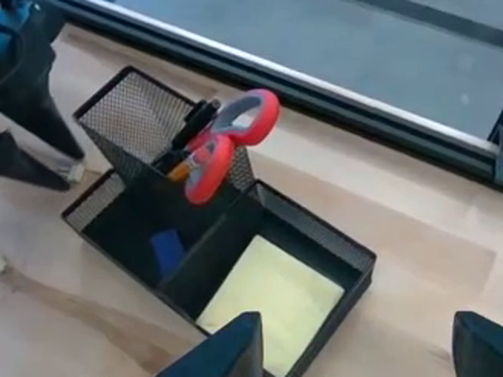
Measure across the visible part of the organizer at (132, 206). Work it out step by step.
Physical size: about 11.8 cm
Opposite edges: (151, 290), (250, 168)
Apparent size = sqrt((250 - 151)^2 + (290 - 168)^2) = 157 px
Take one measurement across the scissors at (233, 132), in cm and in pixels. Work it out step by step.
Physical size: about 6.9 cm
Opposite edges: (185, 185), (270, 93)
Apparent size = sqrt((270 - 185)^2 + (185 - 93)^2) = 125 px
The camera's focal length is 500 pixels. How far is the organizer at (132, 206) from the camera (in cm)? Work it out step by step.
Distance = focal length * physical size / apparent size = 500 * 11.8 / 157 = 37.6 cm
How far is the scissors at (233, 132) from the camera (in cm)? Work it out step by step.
Distance = focal length * physical size / apparent size = 500 * 6.9 / 125 = 27.6 cm
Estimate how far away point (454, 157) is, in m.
0.402
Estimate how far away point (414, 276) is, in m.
0.375
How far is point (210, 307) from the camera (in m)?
0.363
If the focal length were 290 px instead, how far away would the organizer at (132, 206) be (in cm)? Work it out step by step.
Distance = focal length * physical size / apparent size = 290 * 11.8 / 157 = 21.8 cm
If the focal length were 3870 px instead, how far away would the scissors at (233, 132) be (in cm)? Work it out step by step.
Distance = focal length * physical size / apparent size = 3870 * 6.9 / 125 = 213.6 cm
